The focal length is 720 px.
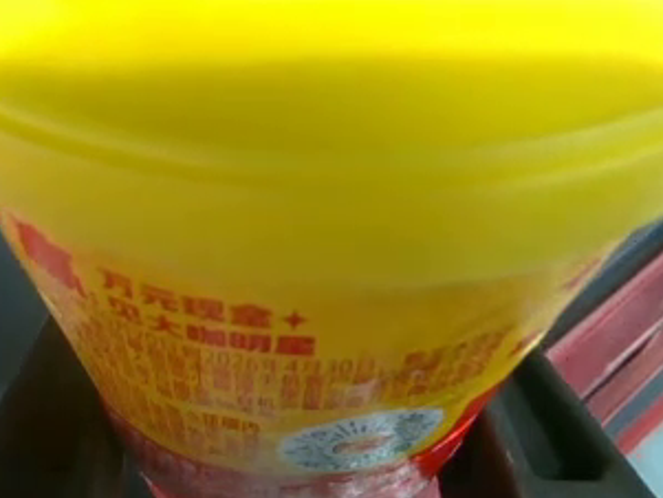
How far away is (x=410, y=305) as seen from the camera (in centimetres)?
4.2

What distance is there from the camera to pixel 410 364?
0.051 m

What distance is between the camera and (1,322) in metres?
0.321

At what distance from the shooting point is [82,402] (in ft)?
0.269

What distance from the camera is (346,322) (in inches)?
1.72

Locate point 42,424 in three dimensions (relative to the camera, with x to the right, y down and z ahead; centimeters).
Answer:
(-3.2, 1.9, 7.7)

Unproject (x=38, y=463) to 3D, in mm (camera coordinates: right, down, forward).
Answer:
(-30, 22, 72)

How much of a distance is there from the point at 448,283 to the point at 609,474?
0.051 metres

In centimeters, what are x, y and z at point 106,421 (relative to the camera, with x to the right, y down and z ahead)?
(-2.6, 2.0, 8.3)

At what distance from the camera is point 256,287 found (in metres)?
0.040

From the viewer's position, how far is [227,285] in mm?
41

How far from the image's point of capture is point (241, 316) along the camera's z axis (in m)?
0.044

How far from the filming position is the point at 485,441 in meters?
0.085
